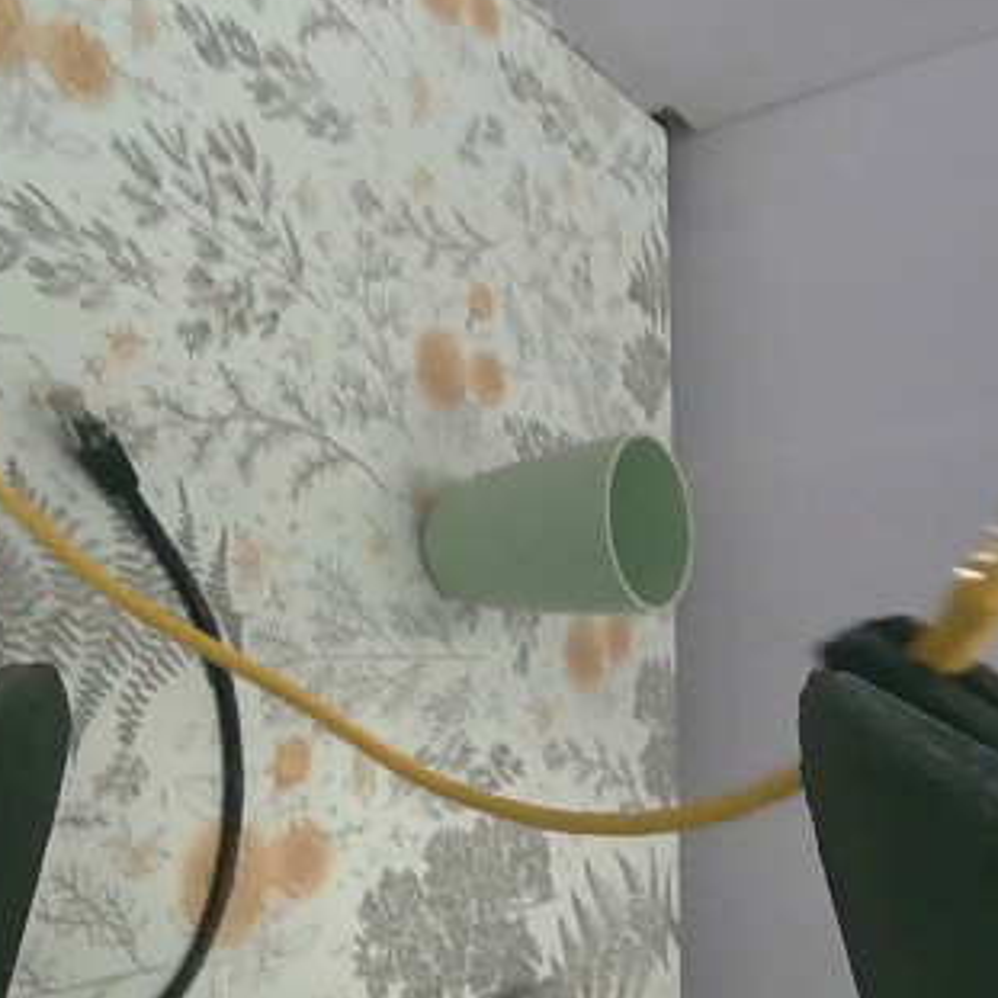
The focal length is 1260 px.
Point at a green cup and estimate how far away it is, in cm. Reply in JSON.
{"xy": [569, 531], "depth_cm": 51.9}
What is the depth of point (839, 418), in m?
0.787
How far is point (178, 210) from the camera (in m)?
0.478
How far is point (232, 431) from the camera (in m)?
0.491
